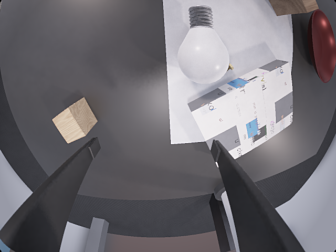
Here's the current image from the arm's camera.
Prompt: The gripper should point straight at the book. How far must it move in each in-plane direction? Answer in millimetres. A rough figure will do. Digits only. Positive means left and down.
Response: (-120, -7)

Prompt: how much up/down does the arm need to go, in the tool frame, to face the bolt straight on
Answer in millimetres. A rough figure will do. Digits only. Count down as positive.
Response: -59

Prompt: how far should the hand go to the side and up or down to be in front of the bulb
Answer in millimetres. A rough figure will do. Digits only. Count left and down as positive.
Response: (-42, -73)

Prompt: how far ahead along the gripper direction is the book
Answer in millimetres. A rough figure will do. Digits only.
Response: 66

